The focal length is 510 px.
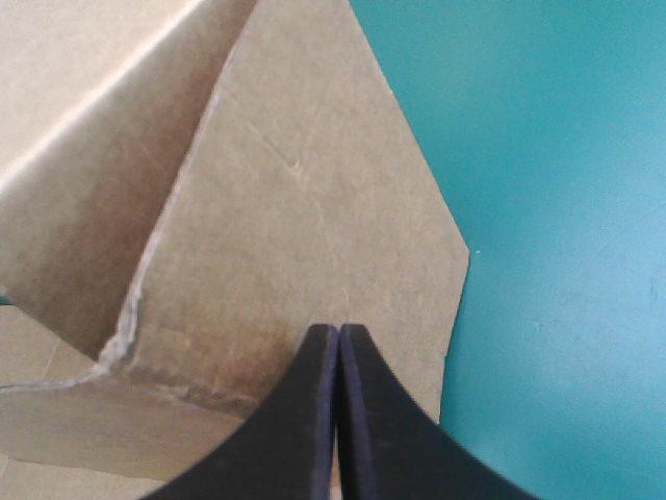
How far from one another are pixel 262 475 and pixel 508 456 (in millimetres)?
188

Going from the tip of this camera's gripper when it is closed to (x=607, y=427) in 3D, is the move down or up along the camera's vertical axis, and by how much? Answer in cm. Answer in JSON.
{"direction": "down", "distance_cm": 4.8}

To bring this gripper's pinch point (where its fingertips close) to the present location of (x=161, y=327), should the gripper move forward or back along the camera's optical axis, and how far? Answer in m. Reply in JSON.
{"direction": "back", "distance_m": 0.033}

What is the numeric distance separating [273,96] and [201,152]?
0.025 meters

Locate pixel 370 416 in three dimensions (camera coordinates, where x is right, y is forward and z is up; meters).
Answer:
(0.006, 0.080, -0.030)

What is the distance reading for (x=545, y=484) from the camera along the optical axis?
0.688 ft

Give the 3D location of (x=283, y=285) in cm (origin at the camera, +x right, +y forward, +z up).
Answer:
(-1.1, 11.9, -1.4)

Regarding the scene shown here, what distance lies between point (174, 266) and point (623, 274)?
0.200 m

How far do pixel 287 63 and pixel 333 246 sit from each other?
4.9cm

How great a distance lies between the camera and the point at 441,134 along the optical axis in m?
0.281

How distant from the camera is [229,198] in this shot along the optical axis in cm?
10.2

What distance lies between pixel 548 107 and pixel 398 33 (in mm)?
107

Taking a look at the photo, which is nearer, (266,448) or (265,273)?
(266,448)

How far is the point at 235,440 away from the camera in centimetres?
7.3

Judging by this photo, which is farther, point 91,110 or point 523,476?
point 523,476

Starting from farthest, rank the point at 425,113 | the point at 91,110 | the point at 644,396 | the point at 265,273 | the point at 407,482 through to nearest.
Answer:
the point at 425,113
the point at 644,396
the point at 265,273
the point at 91,110
the point at 407,482

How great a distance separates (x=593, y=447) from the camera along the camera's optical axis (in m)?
0.206

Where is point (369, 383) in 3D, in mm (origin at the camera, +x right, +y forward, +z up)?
(7, 90, -28)

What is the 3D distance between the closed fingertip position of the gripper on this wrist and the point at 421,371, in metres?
0.097

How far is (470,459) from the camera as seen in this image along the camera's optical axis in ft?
0.227

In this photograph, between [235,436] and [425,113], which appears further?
[425,113]

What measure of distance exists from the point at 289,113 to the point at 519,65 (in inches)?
7.82

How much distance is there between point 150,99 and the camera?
97 millimetres

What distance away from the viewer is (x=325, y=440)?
7.4 cm

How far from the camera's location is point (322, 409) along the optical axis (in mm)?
82

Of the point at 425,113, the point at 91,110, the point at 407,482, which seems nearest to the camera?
the point at 407,482

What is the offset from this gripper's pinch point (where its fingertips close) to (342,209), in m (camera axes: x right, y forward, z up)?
(0.002, 0.019, 0.037)
